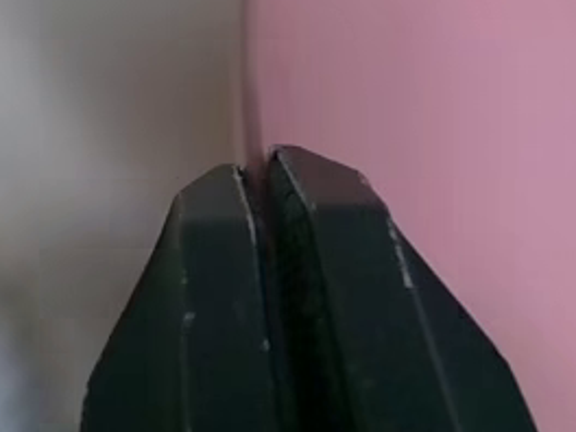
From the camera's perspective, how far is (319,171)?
0.290 ft

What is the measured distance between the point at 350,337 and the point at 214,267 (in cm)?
1.2

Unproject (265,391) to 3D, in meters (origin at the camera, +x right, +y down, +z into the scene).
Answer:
(-0.002, 0.012, 0.062)

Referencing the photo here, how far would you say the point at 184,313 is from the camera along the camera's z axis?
0.066 metres

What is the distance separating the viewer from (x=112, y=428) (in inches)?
2.37

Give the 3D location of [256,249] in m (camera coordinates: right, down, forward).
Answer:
(-0.003, 0.003, 0.073)

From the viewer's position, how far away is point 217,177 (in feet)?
0.289

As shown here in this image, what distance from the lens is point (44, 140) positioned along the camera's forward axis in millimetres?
170

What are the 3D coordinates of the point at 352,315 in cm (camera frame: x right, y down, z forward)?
(0.5, 0.7, 6.8)

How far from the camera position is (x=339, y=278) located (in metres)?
0.071

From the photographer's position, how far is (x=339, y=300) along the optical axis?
0.226 ft

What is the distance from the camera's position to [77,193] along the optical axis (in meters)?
0.171

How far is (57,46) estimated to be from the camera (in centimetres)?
17.6
